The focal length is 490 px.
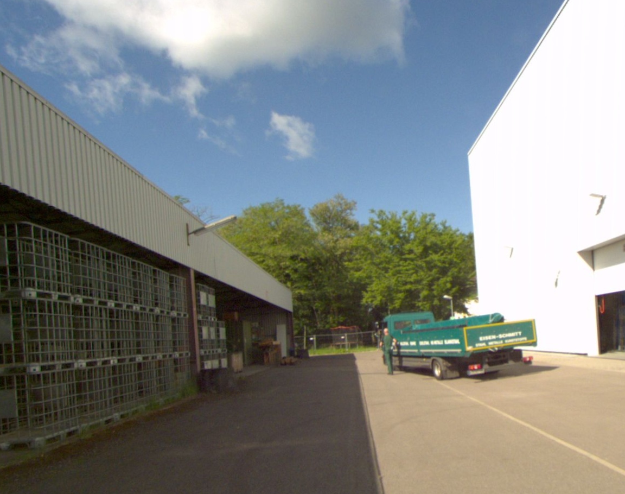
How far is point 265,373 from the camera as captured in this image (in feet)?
80.9

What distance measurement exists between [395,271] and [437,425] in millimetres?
43666

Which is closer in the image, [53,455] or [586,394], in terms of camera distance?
[53,455]

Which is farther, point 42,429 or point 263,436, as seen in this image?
point 42,429

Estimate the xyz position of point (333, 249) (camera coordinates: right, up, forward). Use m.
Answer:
(3.14, -0.47, 63.32)

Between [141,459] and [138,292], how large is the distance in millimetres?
6095

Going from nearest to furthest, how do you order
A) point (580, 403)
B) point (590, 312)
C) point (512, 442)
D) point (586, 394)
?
point (512, 442) → point (580, 403) → point (586, 394) → point (590, 312)

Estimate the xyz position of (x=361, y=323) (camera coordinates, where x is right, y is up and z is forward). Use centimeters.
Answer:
(681, -1016, 6586)

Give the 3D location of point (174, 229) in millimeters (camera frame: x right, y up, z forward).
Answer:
(-3679, 370, 15204)

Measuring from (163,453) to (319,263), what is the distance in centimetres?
6639

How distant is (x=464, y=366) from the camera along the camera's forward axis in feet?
51.5

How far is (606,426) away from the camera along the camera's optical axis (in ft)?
22.4

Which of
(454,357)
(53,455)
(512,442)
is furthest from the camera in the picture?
(454,357)

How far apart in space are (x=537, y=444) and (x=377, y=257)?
46.7 m

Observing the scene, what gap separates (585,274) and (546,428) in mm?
13898

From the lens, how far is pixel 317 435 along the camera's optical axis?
830 centimetres

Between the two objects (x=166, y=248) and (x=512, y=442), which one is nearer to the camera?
(x=512, y=442)

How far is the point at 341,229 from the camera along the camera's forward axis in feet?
206

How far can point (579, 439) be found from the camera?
250 inches

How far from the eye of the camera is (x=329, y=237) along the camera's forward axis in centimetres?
5988

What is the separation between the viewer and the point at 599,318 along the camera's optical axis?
21.0 metres

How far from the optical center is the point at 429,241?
170 ft

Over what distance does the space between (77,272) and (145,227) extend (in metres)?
2.67
